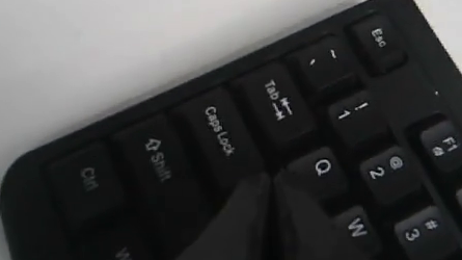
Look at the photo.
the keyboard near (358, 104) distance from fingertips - 5 centimetres
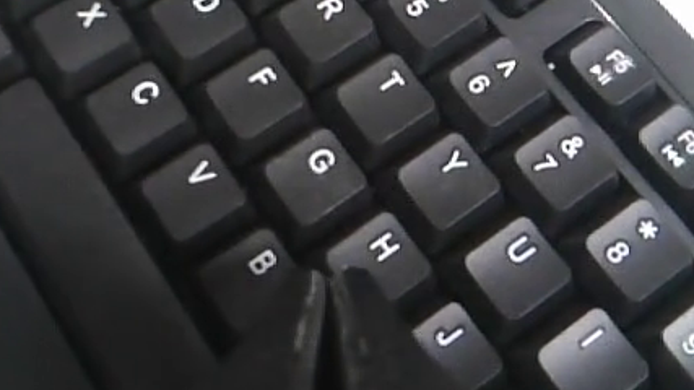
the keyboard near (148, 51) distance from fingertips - 7 centimetres
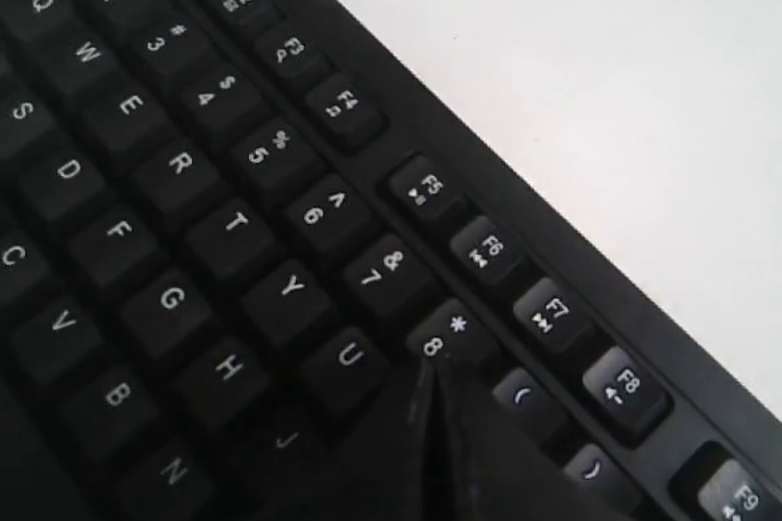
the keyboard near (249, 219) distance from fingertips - 6 centimetres
